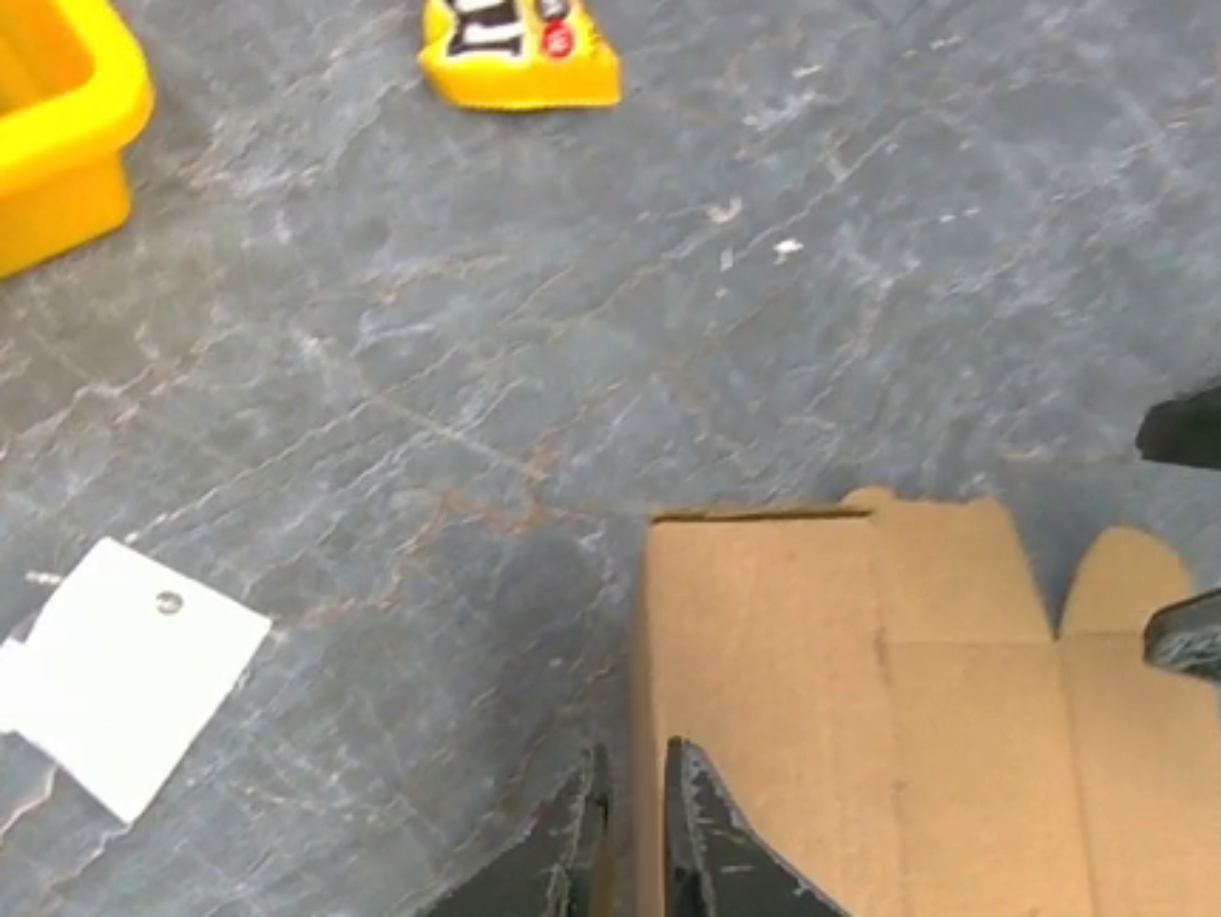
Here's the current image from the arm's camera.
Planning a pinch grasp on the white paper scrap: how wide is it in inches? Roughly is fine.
2 inches.
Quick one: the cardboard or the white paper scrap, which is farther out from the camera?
The cardboard.
